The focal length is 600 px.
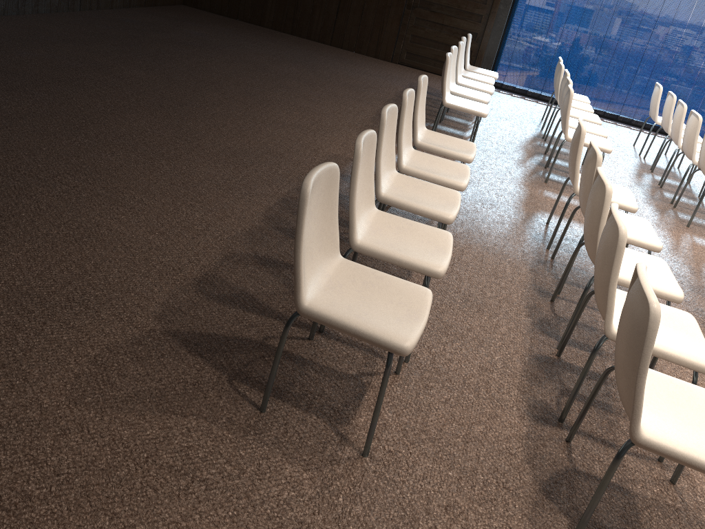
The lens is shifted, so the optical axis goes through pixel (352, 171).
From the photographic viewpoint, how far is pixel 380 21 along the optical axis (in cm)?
976

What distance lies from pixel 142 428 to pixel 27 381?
18.1 inches

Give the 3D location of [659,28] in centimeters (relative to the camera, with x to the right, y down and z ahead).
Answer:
(453, -211, 892)

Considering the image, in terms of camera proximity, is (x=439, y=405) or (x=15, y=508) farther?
(x=439, y=405)

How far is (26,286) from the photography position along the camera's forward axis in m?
2.62

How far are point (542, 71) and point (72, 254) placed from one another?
26.8 ft

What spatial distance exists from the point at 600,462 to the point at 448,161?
2.08m

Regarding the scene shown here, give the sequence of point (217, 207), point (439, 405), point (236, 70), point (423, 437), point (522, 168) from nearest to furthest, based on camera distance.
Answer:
point (423, 437)
point (439, 405)
point (217, 207)
point (522, 168)
point (236, 70)

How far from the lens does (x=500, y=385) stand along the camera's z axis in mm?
2721

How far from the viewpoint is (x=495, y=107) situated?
8.42 m

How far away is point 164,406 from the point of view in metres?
2.17

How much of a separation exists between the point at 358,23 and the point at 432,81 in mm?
1686

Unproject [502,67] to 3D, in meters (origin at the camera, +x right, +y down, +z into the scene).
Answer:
(2.41, -1.66, 9.69)

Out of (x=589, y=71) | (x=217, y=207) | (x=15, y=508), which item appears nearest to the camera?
(x=15, y=508)

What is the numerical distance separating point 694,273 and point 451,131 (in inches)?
115

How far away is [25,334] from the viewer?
7.72 feet

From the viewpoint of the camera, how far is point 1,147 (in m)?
3.81

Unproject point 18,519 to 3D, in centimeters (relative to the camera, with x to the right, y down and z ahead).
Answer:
(-93, 97, 169)

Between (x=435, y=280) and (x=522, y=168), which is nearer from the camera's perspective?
(x=435, y=280)

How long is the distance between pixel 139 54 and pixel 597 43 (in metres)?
6.64

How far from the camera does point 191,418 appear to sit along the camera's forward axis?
215 cm

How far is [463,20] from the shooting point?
9.45 metres

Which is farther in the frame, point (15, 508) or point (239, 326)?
point (239, 326)
